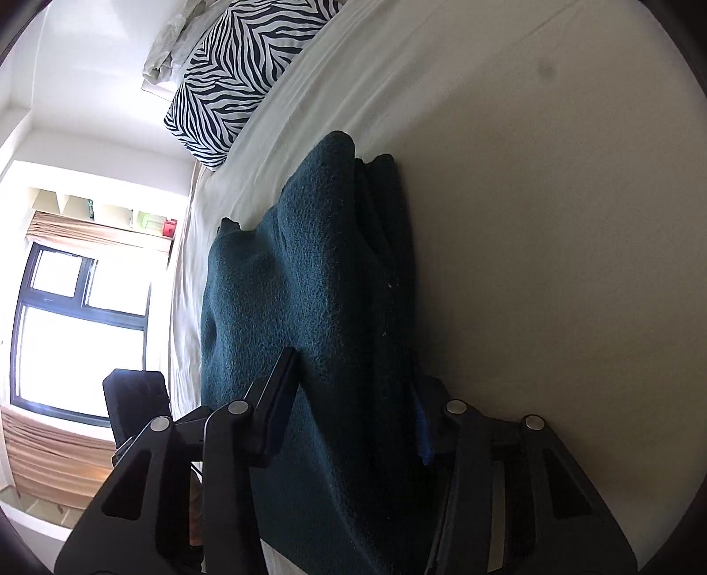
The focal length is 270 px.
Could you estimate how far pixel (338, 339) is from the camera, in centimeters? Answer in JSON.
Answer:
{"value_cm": 9.8}
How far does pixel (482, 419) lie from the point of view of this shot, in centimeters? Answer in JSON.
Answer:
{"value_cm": 6.5}
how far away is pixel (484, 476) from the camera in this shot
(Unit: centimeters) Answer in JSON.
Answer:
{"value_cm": 4.6}
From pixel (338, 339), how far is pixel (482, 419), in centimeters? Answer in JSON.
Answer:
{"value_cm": 5.6}
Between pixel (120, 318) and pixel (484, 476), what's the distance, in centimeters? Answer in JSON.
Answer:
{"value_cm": 282.5}
